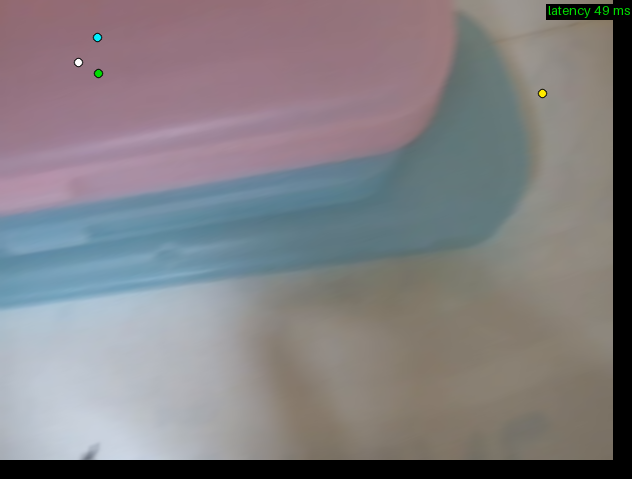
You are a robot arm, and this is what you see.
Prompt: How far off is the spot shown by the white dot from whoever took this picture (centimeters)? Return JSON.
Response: {"answer_cm": 11.6}

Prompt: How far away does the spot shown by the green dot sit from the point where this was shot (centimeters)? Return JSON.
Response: {"answer_cm": 11.4}

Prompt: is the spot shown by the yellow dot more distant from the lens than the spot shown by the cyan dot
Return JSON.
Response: {"answer": true}

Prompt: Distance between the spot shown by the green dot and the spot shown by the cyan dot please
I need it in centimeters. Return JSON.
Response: {"answer_cm": 1.0}

